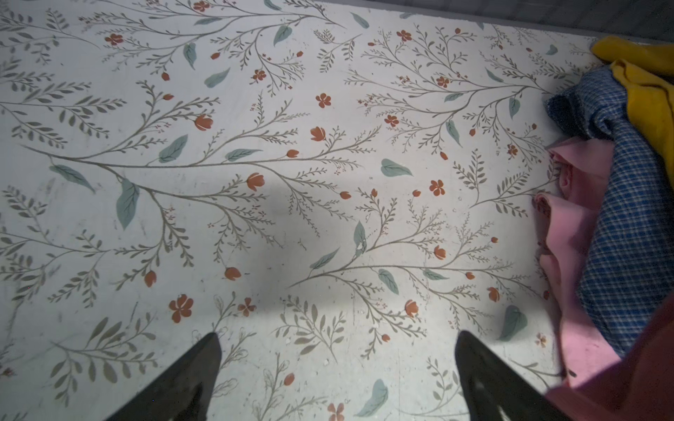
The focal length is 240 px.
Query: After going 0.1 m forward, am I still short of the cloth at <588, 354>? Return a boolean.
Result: false
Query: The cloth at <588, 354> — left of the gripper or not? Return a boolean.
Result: false
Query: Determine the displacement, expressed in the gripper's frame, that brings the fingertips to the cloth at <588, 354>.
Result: 0.201 m right / 0.092 m down / 0.056 m forward
